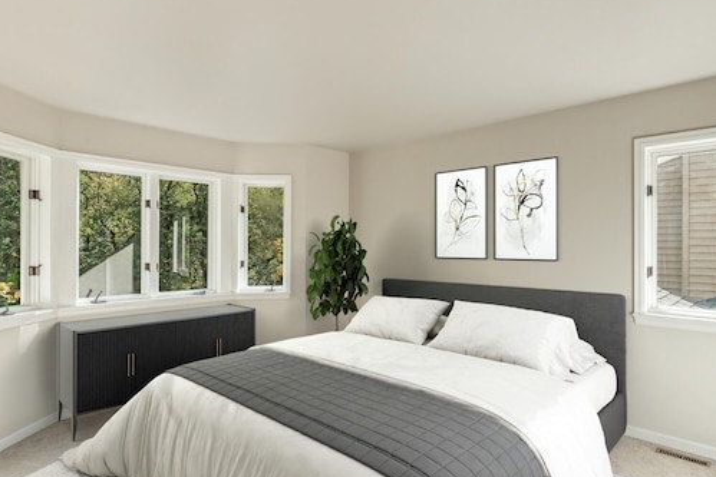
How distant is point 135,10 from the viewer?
2063 mm

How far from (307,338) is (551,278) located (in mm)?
1982

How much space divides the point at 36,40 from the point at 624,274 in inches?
151

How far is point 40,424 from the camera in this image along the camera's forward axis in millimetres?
3492

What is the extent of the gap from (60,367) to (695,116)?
482 centimetres

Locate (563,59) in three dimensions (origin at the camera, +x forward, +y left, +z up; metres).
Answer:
(2.44, -1.17, 1.02)

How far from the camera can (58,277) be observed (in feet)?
12.0

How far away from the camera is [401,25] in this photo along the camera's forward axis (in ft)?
6.94

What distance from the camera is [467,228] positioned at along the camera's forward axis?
3.93m

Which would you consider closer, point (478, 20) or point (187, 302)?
point (478, 20)

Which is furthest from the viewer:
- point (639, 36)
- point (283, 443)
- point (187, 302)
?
point (187, 302)

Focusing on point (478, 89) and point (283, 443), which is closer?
point (283, 443)

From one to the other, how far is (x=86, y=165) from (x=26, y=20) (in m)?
1.84

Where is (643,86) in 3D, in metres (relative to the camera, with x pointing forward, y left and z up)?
(2.82, -1.91, 1.02)

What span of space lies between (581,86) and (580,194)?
804 mm

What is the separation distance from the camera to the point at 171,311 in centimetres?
415

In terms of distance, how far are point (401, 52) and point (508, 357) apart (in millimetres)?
1969

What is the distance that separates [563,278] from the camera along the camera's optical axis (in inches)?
130

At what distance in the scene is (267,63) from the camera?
8.64 ft

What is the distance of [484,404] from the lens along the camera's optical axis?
200 cm

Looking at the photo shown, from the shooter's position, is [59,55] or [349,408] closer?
[349,408]

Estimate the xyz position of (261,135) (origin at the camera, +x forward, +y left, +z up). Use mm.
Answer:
(4331, 910, 993)

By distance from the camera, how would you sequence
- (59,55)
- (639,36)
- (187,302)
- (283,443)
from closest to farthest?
(283,443) < (639,36) < (59,55) < (187,302)
